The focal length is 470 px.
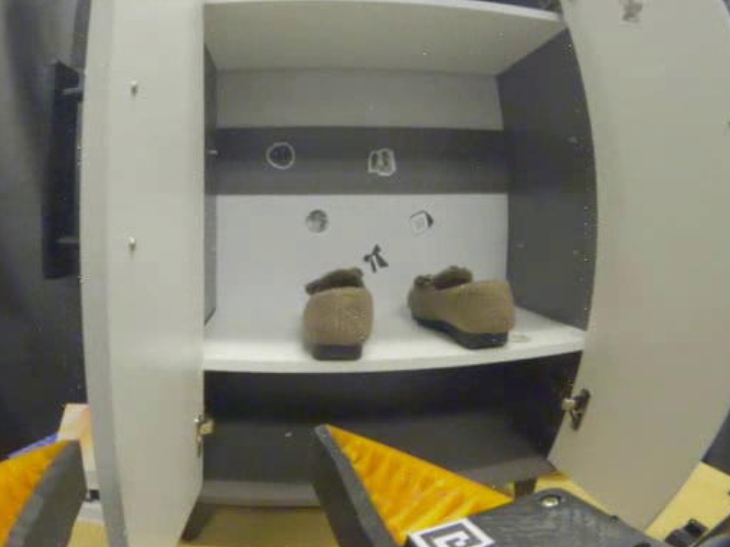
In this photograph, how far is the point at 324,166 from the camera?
76.0 centimetres

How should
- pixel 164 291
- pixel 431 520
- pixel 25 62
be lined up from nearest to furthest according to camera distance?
pixel 431 520, pixel 164 291, pixel 25 62

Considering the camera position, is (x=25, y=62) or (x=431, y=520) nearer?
(x=431, y=520)

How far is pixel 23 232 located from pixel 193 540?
778mm

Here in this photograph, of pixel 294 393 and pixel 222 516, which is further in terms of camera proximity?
pixel 294 393

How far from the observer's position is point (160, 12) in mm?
249

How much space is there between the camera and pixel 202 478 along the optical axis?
19.08 inches

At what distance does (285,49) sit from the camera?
24.34 inches

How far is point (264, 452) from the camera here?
596 mm

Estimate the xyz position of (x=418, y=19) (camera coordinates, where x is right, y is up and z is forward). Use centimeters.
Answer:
(10.3, 37.1, 53.6)

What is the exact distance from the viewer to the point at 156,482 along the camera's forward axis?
28.0 centimetres

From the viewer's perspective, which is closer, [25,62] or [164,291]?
[164,291]

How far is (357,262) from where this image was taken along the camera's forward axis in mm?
801

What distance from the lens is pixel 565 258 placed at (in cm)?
65.3

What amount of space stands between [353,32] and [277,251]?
42.0 centimetres

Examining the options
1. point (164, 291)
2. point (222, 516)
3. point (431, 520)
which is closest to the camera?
point (431, 520)

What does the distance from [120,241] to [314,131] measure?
601 mm

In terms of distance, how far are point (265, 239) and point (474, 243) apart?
37.9 cm

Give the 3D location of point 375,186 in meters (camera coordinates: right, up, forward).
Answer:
(0.021, 0.166, 0.782)

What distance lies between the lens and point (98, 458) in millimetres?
199

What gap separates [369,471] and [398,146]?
0.712 meters

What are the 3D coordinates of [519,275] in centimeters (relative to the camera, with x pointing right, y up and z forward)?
(28.2, -1.2, 80.1)

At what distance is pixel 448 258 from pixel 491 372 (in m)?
0.254
